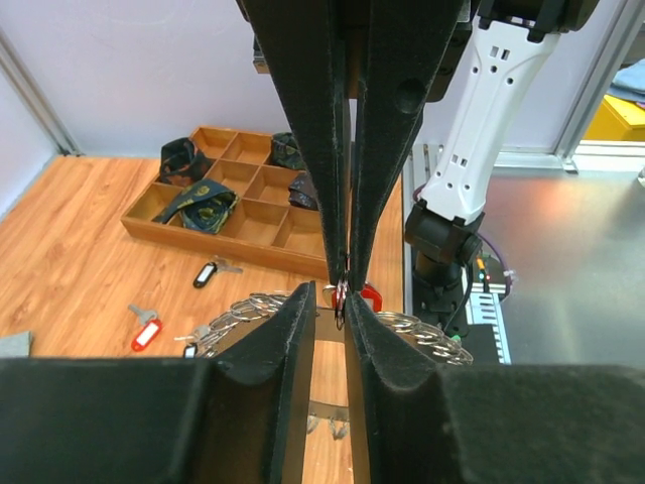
| camera range to the spot at (442, 296) (millimeters) | 543 |
| depth offset the spot at (568, 54) relative to the spot at (286, 309) (millimeters) | 501 |
| closer to camera (the spot at (137, 115) vs the spot at (304, 138)) | spot at (304, 138) |
| distance camera to the spot at (349, 41) (millimeters) | 99 |
| the spot at (133, 319) distance to camera (millimeters) | 554 |
